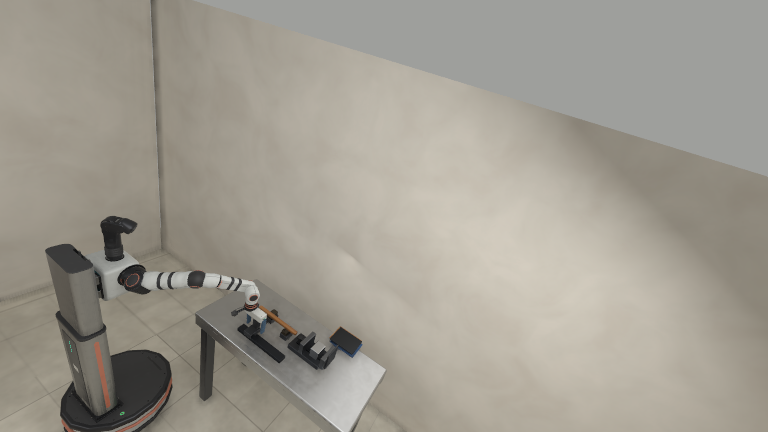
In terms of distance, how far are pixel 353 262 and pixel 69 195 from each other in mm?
2345

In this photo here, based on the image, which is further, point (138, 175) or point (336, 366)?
point (138, 175)

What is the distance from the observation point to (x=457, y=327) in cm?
176.8

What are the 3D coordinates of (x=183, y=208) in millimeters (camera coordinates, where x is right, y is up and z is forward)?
(-1937, 72, 2770)

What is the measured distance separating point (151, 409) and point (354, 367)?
50.28 inches

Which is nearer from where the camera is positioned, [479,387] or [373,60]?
[373,60]

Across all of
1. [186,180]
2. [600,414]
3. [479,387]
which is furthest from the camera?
[186,180]

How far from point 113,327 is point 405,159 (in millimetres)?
2638

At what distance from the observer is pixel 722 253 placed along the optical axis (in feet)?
3.736

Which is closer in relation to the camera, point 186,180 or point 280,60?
point 280,60

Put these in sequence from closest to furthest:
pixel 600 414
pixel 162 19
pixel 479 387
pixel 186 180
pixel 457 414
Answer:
pixel 600 414
pixel 479 387
pixel 457 414
pixel 162 19
pixel 186 180

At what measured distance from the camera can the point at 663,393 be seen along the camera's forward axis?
1.363 meters

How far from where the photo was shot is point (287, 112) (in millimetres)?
1908

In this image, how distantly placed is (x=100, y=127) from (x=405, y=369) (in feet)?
9.804

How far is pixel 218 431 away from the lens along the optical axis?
1881 mm

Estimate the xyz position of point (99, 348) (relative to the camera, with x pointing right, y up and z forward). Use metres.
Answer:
(-1.392, -0.648, 1.403)

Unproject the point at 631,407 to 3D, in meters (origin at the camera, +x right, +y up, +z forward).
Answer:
(1.246, -0.964, 1.443)

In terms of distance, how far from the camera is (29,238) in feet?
7.146

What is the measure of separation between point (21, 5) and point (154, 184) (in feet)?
4.728

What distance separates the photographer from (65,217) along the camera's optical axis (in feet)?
7.576

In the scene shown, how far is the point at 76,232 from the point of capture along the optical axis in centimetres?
241.6

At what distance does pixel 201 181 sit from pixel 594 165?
2.832 m

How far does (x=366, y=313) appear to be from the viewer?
207.4 cm
